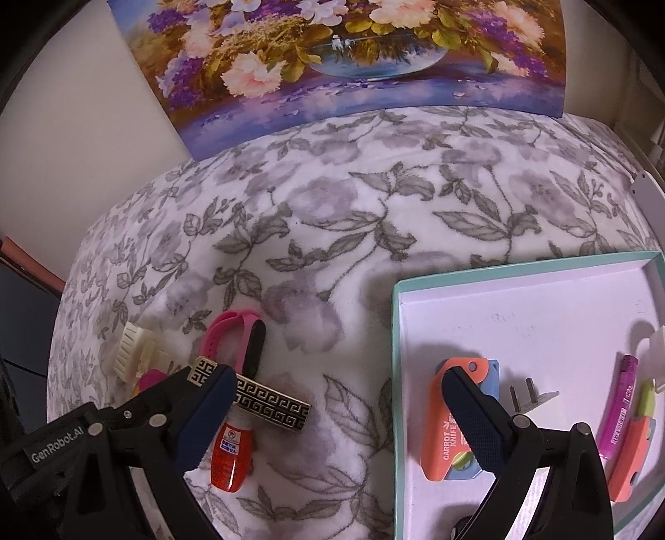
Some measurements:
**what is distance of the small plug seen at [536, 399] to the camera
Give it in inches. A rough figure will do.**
4 in

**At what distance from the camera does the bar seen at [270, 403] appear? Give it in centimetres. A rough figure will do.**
14 cm

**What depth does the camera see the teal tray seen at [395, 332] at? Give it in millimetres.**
134 mm

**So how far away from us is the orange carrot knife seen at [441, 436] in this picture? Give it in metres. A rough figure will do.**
0.11 m

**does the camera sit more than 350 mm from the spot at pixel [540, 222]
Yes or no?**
No

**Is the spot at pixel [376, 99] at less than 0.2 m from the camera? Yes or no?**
No

